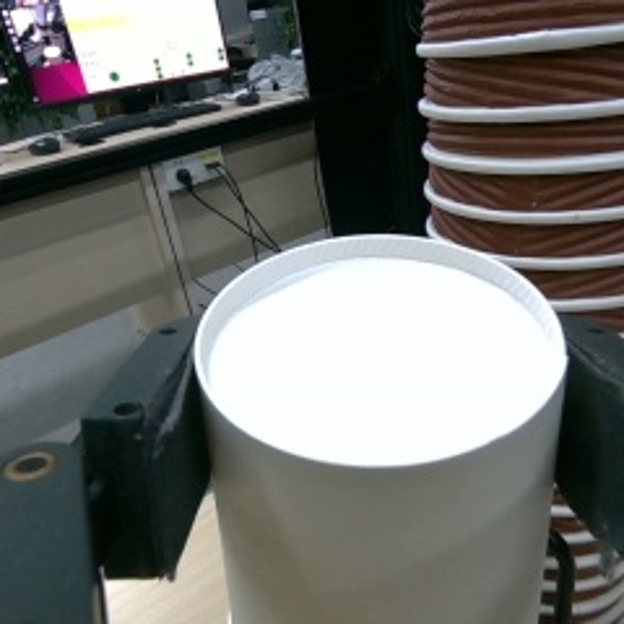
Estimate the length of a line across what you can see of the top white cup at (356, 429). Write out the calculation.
True span ≈ 5.0 cm
Endpoints: (209, 429), (557, 429)
Span in pixels = 557 - 209 = 348 px
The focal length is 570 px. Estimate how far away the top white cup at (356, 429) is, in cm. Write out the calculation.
Distance from the camera = focal length × true span / span in pixels = 570 × 5.0 / 348 = 8.2 cm
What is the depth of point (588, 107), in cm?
14.4
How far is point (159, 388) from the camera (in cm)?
7.8
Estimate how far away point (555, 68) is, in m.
0.15
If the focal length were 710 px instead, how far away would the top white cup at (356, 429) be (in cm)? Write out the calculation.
Distance from the camera = focal length × true span / span in pixels = 710 × 5.0 / 348 = 10.2 cm
